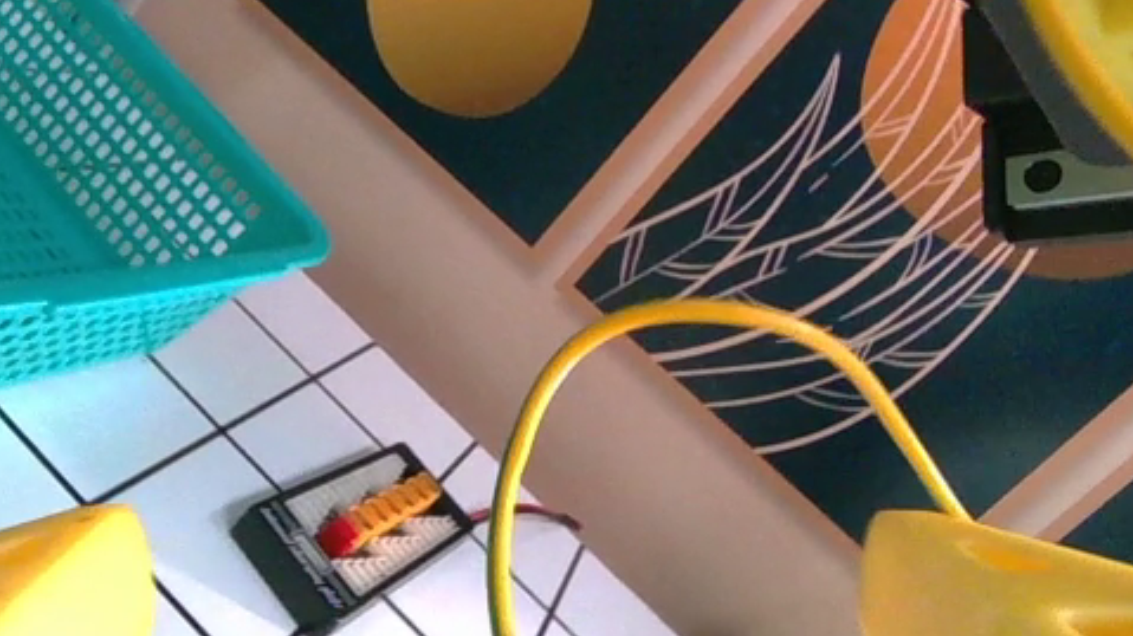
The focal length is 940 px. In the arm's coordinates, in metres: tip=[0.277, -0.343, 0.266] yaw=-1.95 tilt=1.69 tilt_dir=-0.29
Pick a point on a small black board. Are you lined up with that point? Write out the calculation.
Small black board: at (294, 573)
Spot straight below the gripper: below the picture
Error right in the picture ≈ 0.064 m
Error up in the picture ≈ 0.273 m
Picture right, in the arm's axes = (cos(yaw), sin(yaw)) = (cos(-1.95), sin(-1.95)) = (-0.370, -0.929)
Picture up, in the arm's axes = (-sin(yaw), cos(yaw)) = (0.929, -0.370)
Move = error right × picture right + error up × picture up = 0.064 × (-0.370, -0.929) + 0.273 × (0.929, -0.370) = (0.230, -0.160) m
Target = tip + move = (0.277, -0.343) + (0.230, -0.160) = (0.507, -0.503) m
Distance to move = √(0.230² + (-0.160)²) = 0.280 m
Lined up (within 0.02 m)? 0.280 ≥ 0.02, so no
